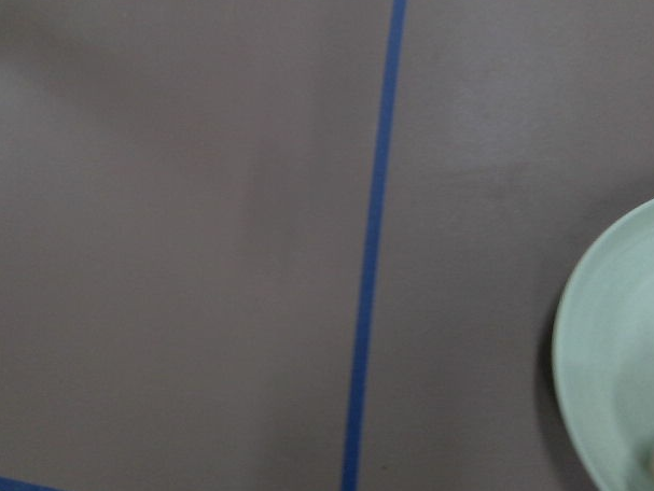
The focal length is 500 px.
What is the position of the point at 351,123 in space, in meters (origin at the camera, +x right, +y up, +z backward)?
(0.018, 0.089, -0.362)

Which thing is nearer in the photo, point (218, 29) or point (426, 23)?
point (426, 23)

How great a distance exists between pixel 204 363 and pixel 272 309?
6.0 cm

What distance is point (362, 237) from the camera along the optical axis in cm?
34.4

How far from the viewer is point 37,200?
391 mm

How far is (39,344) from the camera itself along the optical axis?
0.365 meters

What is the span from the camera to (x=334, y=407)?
32.3cm

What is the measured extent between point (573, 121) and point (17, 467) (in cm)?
45.5

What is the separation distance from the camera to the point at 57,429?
35.0cm

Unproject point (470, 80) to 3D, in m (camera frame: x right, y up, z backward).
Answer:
(0.102, 0.118, -0.355)

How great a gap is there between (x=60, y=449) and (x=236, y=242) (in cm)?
18.9

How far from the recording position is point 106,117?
0.396 metres

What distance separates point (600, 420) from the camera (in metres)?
0.288

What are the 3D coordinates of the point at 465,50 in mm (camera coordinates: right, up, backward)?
(101, 142, -360)

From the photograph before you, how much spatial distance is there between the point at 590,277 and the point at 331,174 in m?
0.180

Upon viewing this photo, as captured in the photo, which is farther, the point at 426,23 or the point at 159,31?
the point at 159,31

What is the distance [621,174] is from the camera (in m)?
0.325

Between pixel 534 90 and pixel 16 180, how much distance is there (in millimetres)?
402

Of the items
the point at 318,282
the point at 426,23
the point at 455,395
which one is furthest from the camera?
the point at 426,23

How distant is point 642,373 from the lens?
0.960 feet

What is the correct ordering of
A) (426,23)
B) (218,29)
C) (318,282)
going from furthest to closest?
1. (218,29)
2. (426,23)
3. (318,282)

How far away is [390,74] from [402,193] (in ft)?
0.301

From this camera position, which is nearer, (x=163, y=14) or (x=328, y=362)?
(x=328, y=362)
